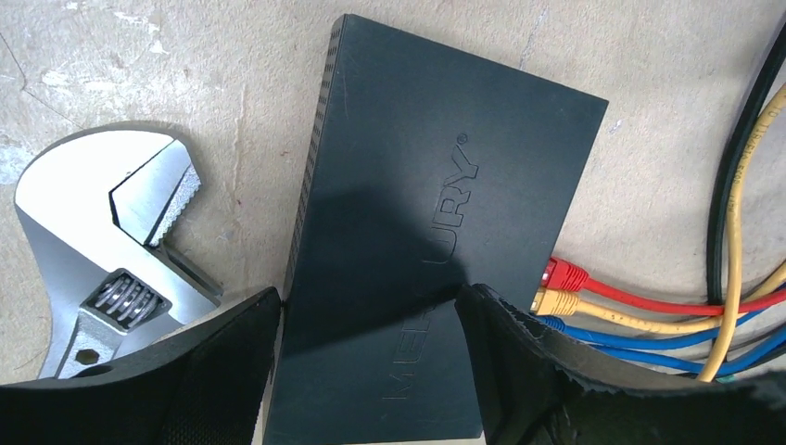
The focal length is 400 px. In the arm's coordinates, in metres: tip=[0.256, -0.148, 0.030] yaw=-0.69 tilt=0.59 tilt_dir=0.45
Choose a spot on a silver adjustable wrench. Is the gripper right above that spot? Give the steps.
Silver adjustable wrench: at (107, 185)
Where the gripper would land: (377, 291)
Offset right in the image ≈ -0.082 m
Offset up in the image ≈ 0.043 m
Image right, in the arm's axes = (cos(yaw), sin(yaw)) = (cos(-0.69), sin(-0.69)) = (0.771, -0.637)
Image up, in the arm's axes = (-sin(yaw), cos(yaw)) = (0.637, 0.771)
Move = offset right × image right + offset up × image up = -0.082 × (0.771, -0.637) + 0.043 × (0.637, 0.771) = (-0.036, 0.085) m
Target = tip + move = (0.256, -0.148) + (-0.036, 0.085) = (0.220, -0.063) m
Distance to move = √((-0.036)² + 0.085²) = 0.092 m
Lined up (within 0.02 m)? 0.092 ≥ 0.02, so no
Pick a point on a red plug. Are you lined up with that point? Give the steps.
Red plug: at (565, 277)
Where the gripper would land: (377, 291)
Offset right in the image ≈ 0.088 m
Offset up in the image ≈ -0.008 m, ignoring height (the point only appears above the landing spot because of the viewpoint)
Image right, in the arm's axes = (cos(yaw), sin(yaw)) = (cos(-0.69), sin(-0.69)) = (0.771, -0.637)
Image up, in the arm's axes = (-sin(yaw), cos(yaw)) = (0.637, 0.771)
Move = offset right × image right + offset up × image up = 0.088 × (0.771, -0.637) + (-0.008) × (0.637, 0.771) = (0.063, -0.062) m
Target = tip + move = (0.256, -0.148) + (0.063, -0.062) = (0.319, -0.210) m
Distance to move = √(0.063² + (-0.062)²) = 0.088 m
Lined up (within 0.02 m)? 0.088 ≥ 0.02, so no
